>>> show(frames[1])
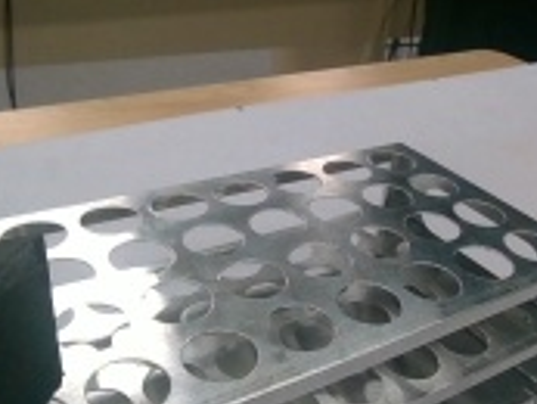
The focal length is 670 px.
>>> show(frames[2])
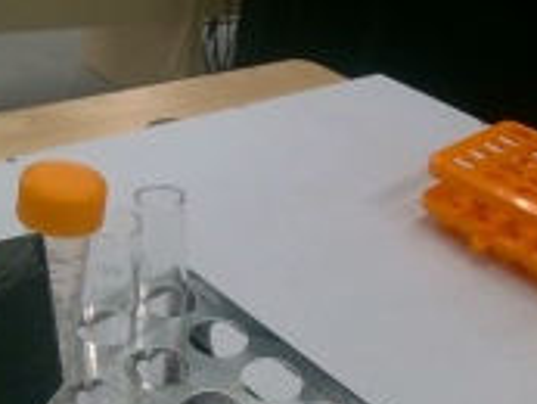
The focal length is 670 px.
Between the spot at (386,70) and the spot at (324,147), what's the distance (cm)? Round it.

102 cm

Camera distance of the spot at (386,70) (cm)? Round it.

148 cm

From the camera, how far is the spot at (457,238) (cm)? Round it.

43 cm

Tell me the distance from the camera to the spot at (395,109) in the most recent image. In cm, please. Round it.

61 cm

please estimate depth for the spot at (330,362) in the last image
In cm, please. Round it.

31 cm

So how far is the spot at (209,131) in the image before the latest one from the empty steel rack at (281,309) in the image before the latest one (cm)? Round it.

30 cm

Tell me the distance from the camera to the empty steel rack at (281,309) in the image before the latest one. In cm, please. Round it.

18 cm

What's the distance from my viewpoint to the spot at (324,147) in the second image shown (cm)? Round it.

52 cm

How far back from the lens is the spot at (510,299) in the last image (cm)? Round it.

38 cm

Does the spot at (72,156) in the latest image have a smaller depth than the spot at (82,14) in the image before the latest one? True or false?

true

